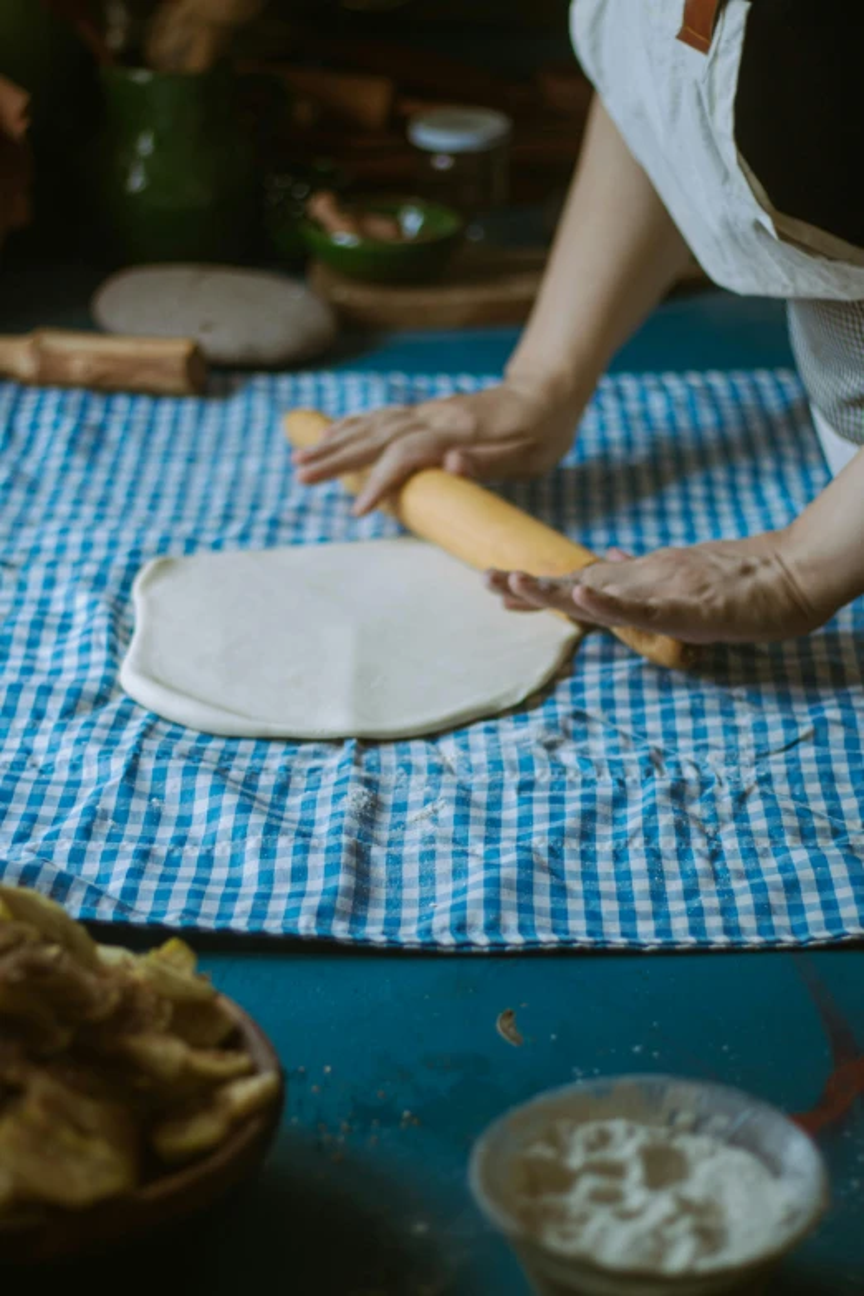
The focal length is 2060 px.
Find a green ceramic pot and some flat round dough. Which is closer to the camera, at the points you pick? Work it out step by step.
Green ceramic pot: pixel (172, 169), depth ≈ 159.2 cm
Flat round dough: pixel (333, 643), depth ≈ 118.3 cm
Depths: 118.3 < 159.2
Closer: flat round dough
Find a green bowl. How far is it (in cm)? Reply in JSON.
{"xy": [384, 255], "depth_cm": 156.6}
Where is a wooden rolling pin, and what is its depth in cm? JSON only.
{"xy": [487, 532], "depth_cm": 123.0}
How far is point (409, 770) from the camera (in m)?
1.104
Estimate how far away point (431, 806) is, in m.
1.080
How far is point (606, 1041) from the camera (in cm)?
97.3
